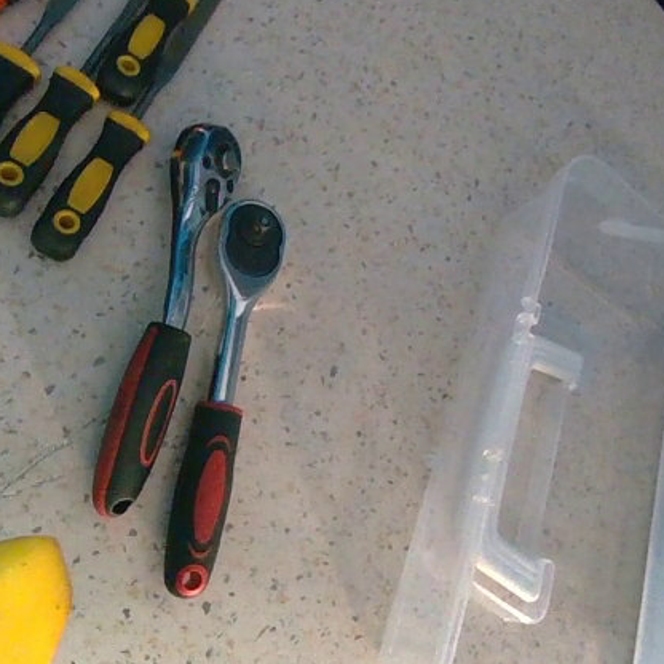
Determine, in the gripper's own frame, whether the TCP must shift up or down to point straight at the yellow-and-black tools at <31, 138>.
Up.

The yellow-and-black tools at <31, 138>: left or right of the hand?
Left.

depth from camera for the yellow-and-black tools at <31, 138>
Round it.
0.21 m.

